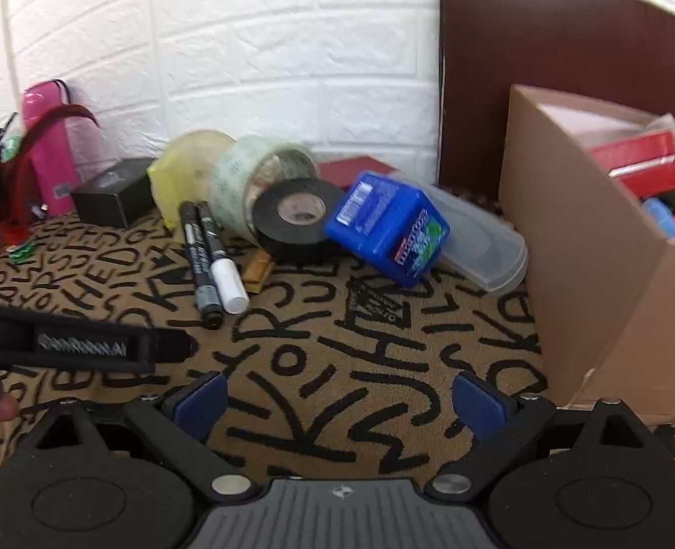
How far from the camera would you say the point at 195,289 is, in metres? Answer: I'd say 0.25 metres.
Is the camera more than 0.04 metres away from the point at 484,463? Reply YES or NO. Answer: YES
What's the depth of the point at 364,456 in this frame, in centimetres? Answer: It's roughly 17 centimetres from the lens.
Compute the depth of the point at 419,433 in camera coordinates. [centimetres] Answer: That's 17 centimetres.
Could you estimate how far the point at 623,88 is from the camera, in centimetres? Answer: I'd estimate 26 centimetres.
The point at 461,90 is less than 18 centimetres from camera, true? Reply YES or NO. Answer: NO
